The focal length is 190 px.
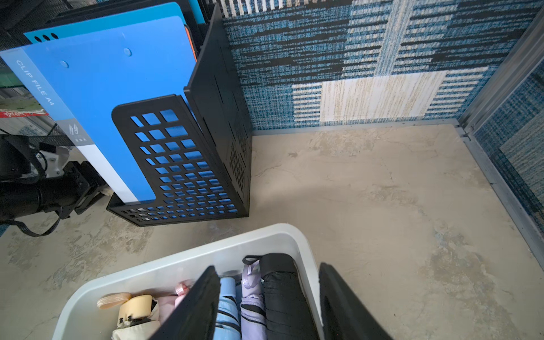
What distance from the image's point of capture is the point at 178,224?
42.5 cm

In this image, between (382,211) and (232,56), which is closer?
(382,211)

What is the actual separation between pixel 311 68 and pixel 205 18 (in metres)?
0.237

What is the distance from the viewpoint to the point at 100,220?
0.461 m

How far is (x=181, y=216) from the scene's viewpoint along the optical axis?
1.316 feet

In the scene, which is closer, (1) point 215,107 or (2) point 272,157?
(1) point 215,107

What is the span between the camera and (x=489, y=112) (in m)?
0.419

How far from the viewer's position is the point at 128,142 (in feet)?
0.766

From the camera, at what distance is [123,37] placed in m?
0.220

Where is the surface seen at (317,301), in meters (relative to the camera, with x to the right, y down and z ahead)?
(0.047, 0.121, 0.185)

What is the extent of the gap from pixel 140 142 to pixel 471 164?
0.597m

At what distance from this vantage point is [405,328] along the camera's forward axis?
0.899 ft

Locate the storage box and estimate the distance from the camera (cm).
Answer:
(189,262), 23.6 cm

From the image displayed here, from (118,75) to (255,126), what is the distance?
35.5 cm

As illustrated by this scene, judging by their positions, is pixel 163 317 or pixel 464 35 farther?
pixel 464 35

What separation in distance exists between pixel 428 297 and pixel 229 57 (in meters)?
0.503

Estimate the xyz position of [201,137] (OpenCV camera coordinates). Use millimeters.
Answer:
(-82, -35, 232)

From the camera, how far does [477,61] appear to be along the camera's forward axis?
0.385m
